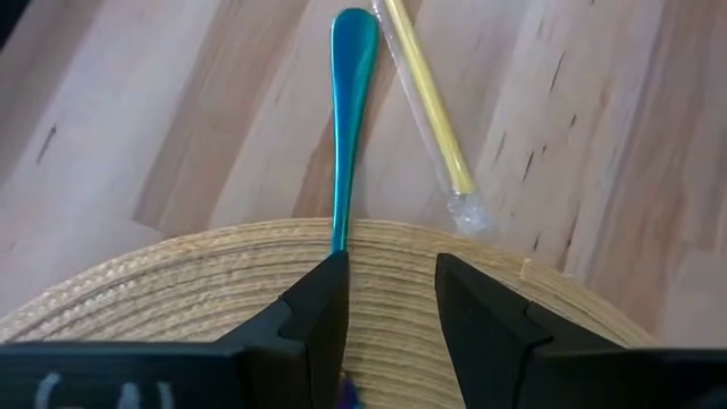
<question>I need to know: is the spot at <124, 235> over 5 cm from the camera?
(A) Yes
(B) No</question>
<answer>A</answer>
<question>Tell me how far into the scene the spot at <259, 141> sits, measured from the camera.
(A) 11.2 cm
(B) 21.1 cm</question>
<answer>A</answer>
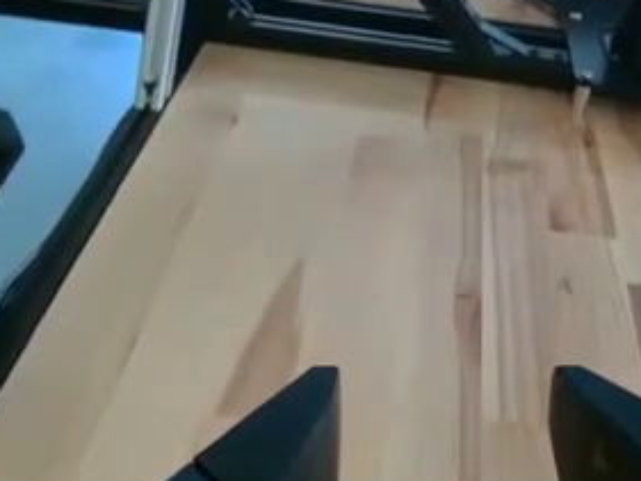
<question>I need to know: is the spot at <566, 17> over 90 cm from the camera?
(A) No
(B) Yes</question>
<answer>A</answer>
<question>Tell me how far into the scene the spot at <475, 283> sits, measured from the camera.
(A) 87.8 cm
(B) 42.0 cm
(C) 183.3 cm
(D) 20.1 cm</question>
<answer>B</answer>
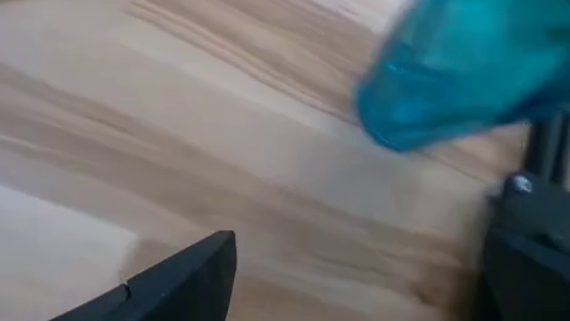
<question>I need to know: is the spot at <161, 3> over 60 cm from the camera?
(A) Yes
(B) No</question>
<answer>B</answer>
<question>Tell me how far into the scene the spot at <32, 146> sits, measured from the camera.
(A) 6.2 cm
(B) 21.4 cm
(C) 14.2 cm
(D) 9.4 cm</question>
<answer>B</answer>
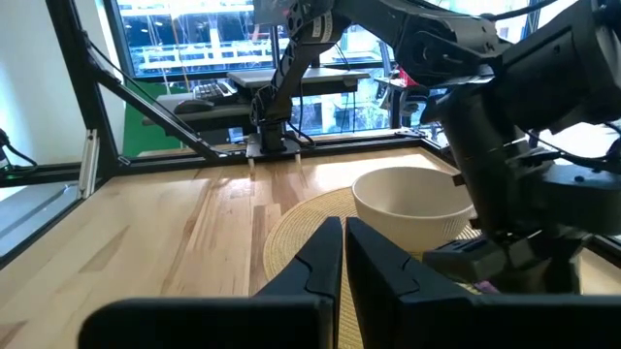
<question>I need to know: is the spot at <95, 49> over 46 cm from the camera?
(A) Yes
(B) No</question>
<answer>A</answer>
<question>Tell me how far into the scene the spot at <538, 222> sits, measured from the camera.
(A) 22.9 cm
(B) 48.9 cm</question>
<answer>A</answer>
